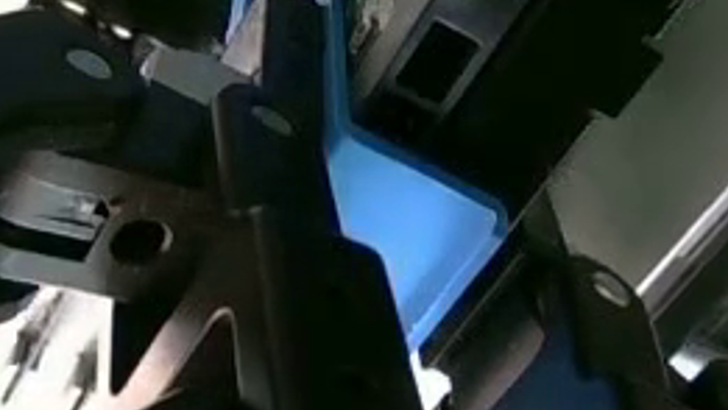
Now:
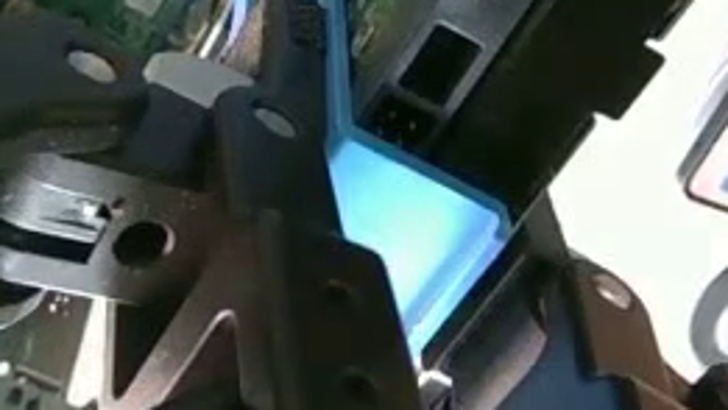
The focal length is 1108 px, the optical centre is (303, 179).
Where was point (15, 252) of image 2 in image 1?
moved
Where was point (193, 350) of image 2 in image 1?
on the gripper
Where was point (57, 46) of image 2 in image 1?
on the gripper
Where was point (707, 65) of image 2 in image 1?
out of view
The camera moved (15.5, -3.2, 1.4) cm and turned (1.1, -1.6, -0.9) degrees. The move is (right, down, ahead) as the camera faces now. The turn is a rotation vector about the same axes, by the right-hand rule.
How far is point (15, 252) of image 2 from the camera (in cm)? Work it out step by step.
Match in image 1: it moved, so can't triangulate
Depth by eye ~ 10.5 cm
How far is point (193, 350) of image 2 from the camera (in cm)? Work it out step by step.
Match in image 1: it moves with the camera, so can't triangulate
Depth by eye ~ 9.6 cm
